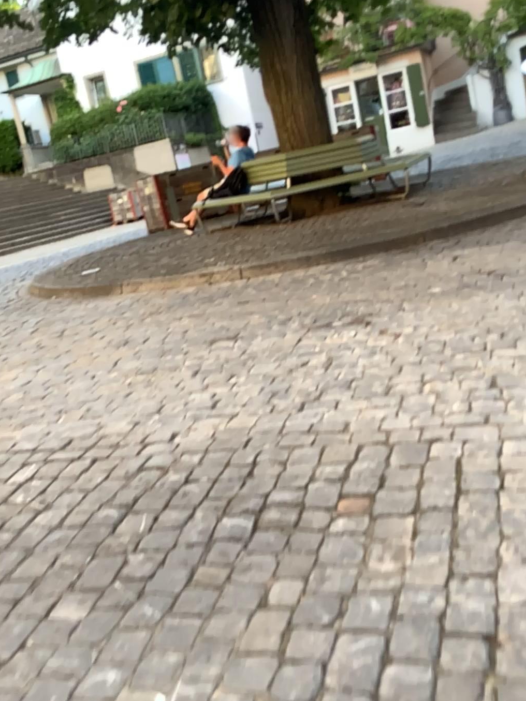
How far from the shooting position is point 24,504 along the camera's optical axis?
311 cm

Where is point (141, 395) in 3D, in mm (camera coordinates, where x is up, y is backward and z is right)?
(-231, -4172, -626)

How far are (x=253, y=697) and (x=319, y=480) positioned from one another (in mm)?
1097

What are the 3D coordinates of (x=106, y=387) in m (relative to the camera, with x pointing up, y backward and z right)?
(-0.20, -4.43, -0.86)

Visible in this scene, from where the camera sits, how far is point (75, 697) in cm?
195

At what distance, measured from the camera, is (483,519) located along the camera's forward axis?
242cm

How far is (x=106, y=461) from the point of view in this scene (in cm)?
339

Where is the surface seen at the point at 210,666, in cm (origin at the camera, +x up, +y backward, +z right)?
(-77, -199, -13)

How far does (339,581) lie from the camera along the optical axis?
2248mm

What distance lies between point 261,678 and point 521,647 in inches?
23.5

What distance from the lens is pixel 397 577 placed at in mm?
2215

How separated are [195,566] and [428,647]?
80 cm

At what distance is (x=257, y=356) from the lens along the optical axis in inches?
174

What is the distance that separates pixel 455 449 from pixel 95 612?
1369mm

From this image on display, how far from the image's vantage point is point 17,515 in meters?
3.02

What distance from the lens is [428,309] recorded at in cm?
468
